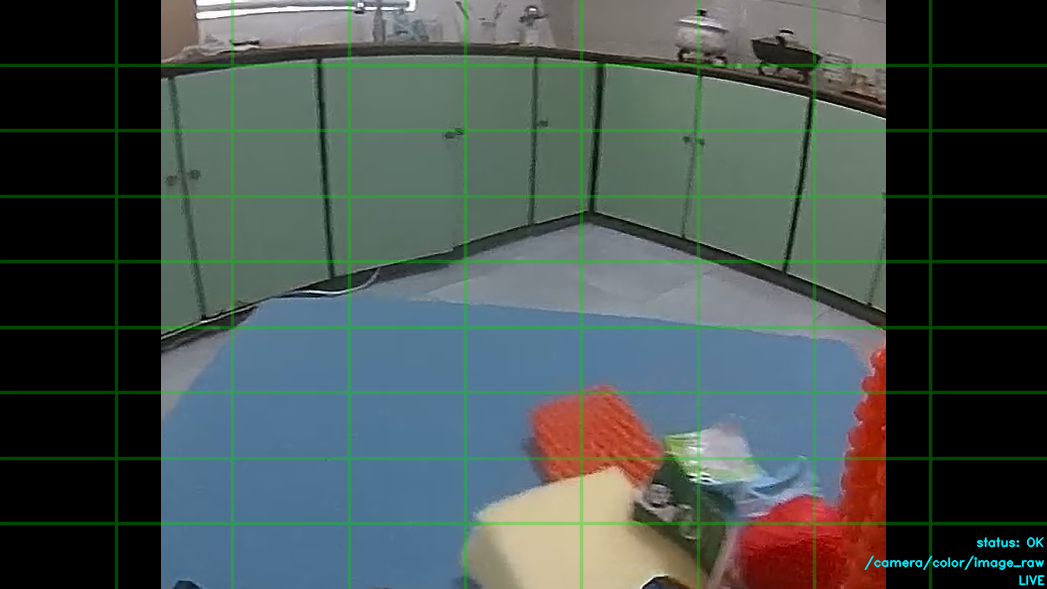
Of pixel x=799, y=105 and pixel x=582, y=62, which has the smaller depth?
Pixel x=799, y=105

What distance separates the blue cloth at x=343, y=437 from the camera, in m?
0.37 metres

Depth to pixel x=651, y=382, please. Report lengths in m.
0.46 metres

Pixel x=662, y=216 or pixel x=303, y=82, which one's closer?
Pixel x=303, y=82

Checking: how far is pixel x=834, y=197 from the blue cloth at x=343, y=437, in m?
2.12 metres

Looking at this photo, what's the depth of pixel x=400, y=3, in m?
2.29 metres

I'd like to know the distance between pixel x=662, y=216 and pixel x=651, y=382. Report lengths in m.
2.17 metres

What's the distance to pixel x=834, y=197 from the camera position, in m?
2.01 metres

